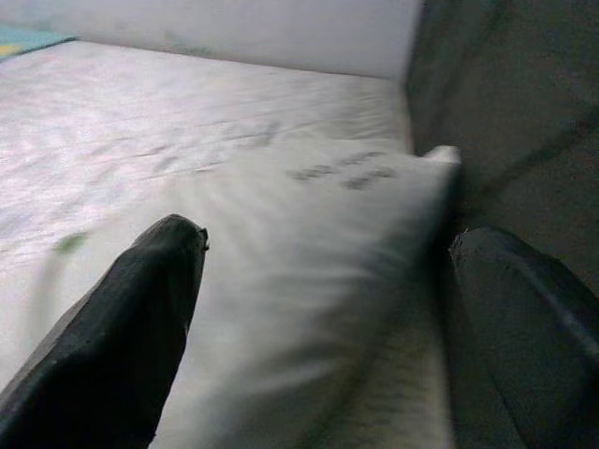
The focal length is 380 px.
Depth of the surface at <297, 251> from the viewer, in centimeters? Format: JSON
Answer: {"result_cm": 34.5}
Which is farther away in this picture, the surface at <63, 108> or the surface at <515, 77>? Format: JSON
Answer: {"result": "surface at <63, 108>"}
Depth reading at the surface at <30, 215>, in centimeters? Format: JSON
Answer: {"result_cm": 60.0}
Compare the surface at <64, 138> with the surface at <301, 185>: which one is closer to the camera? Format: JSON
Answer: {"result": "surface at <301, 185>"}
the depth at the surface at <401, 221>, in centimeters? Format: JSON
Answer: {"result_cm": 42.7}
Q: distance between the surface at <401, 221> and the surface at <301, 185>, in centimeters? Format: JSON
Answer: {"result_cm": 12.0}
